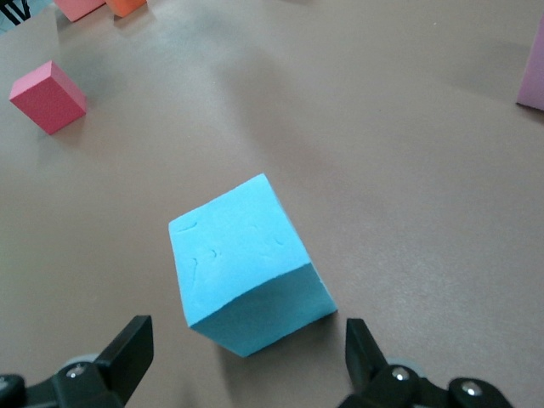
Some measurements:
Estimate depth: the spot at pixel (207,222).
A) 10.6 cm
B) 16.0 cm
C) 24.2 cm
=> B)
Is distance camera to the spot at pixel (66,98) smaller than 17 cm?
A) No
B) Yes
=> A)
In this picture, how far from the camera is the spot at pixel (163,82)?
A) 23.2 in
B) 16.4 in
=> B)
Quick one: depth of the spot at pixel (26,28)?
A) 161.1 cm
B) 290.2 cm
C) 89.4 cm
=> C)
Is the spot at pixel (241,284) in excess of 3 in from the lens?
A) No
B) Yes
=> B)
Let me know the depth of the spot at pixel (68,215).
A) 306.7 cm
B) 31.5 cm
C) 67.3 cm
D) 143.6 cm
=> B)
